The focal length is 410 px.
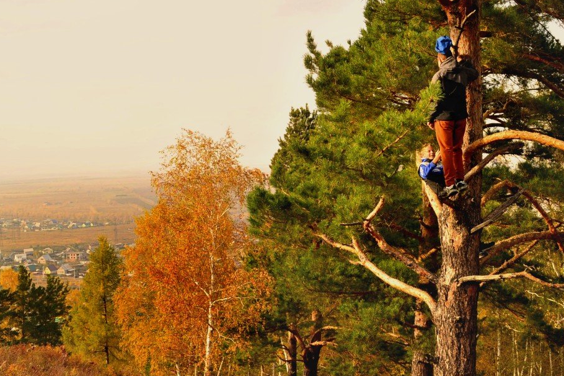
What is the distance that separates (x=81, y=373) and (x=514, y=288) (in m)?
11.0

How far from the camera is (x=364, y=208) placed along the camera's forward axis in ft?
21.2

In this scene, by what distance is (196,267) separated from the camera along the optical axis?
14.9m

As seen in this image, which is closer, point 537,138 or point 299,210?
point 537,138

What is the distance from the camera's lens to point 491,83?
27.7 ft

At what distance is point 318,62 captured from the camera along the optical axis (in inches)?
411

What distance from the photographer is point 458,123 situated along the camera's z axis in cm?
462

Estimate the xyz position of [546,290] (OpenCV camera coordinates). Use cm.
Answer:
(638, 247, 963)

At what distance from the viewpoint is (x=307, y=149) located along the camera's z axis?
723 centimetres

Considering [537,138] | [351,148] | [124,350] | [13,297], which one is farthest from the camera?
[13,297]

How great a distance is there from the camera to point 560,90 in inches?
283

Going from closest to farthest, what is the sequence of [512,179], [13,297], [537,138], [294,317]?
[537,138]
[512,179]
[294,317]
[13,297]

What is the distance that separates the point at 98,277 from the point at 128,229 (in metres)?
3.28

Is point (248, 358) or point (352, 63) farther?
point (248, 358)

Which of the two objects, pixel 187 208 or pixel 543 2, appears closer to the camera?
pixel 543 2

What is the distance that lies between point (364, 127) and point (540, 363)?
29.8 m

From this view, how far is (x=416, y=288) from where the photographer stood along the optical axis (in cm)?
603

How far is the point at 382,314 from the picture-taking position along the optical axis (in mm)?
9168

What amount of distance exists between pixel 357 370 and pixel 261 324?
4641 millimetres

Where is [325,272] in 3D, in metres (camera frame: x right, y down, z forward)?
(1.09, 2.08, 10.25)

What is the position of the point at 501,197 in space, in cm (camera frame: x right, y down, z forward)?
(486, 22, 885)

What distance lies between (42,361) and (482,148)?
1166cm

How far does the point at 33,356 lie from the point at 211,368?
515cm
